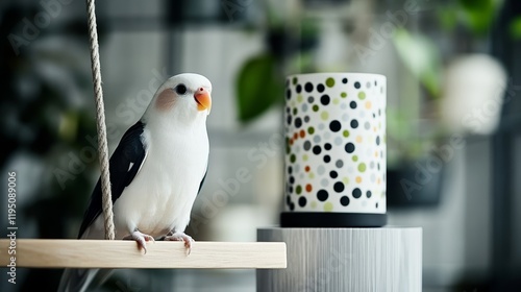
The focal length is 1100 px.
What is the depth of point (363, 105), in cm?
104.6
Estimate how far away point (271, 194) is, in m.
2.073
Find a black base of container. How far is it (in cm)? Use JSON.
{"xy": [331, 219], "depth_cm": 104.4}
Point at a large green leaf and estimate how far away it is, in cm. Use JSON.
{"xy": [420, 58], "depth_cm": 169.1}
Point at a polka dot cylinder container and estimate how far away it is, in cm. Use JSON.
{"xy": [335, 150], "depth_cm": 104.6}
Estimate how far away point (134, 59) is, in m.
2.174
